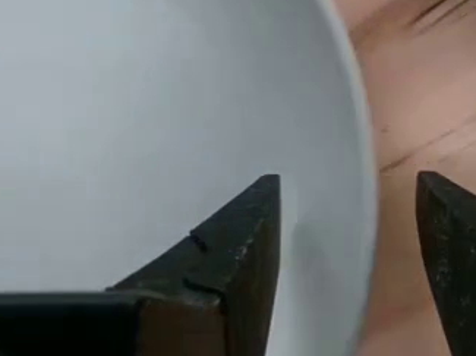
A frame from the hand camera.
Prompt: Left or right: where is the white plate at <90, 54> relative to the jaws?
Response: left

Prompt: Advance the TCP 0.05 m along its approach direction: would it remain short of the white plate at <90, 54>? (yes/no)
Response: no

